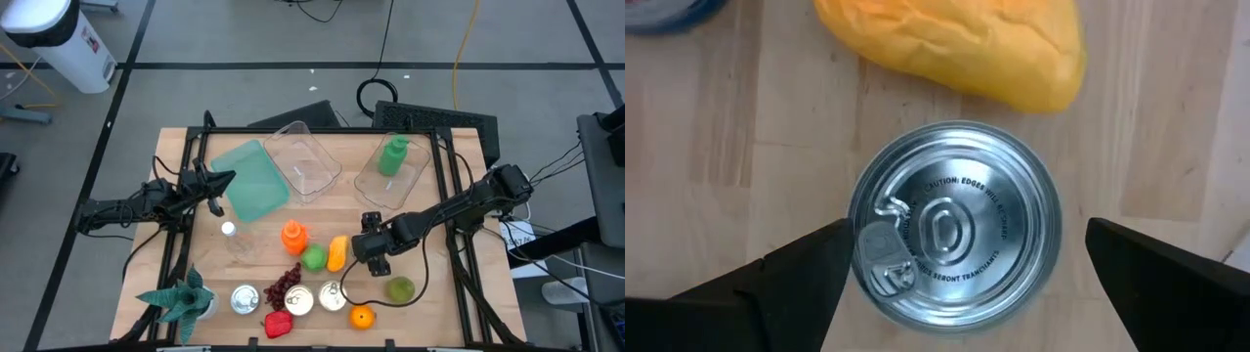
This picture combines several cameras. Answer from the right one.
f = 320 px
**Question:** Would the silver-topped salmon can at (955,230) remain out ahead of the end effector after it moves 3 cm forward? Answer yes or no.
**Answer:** no

